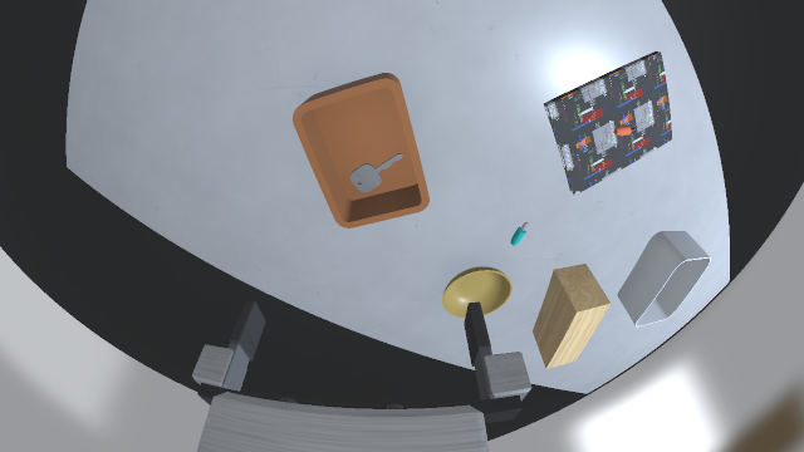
### Forward gap along the tool axis between gripper tips and the book @ x=606, y=111? A rough figure will do.
0.19 meters

### By how much should the gripper move forward to bring its tips level with the tray @ x=359, y=143? A rough figure will do.
0.19 meters

### Question for the scene: gripper goes 0.36 meters ahead in its facing direction — is the plug @ x=519, y=234 still beyond it?
no

